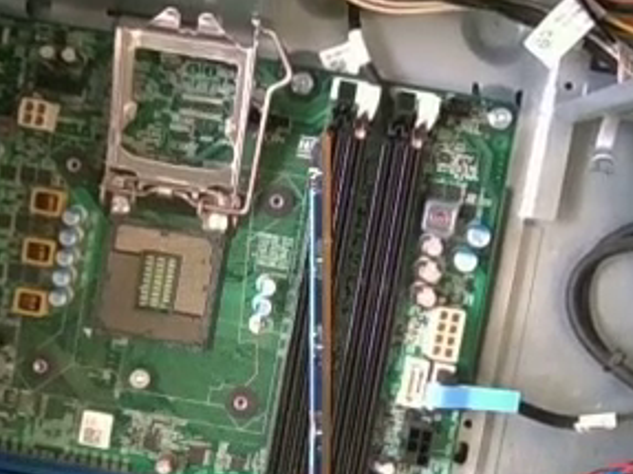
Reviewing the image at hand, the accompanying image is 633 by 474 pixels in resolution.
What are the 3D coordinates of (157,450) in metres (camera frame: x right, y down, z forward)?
(-0.059, 0.079, 0.319)

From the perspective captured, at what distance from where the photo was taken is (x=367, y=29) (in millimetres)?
323

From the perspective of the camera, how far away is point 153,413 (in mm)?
318

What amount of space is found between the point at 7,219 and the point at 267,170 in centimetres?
9.7

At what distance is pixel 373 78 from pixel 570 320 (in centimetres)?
11.7

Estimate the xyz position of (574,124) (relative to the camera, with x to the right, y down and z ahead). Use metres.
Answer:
(0.096, -0.042, 0.333)

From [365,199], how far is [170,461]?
4.72 inches

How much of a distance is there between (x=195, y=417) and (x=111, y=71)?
130 mm

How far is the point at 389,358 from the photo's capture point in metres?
0.32

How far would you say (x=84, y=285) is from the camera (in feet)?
1.03

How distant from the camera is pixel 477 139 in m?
0.32

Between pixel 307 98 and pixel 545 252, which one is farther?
pixel 545 252

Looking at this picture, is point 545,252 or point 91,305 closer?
point 91,305

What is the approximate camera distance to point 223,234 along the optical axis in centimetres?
31.5

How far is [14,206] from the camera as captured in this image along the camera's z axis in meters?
0.31

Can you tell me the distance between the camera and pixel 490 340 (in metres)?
0.33
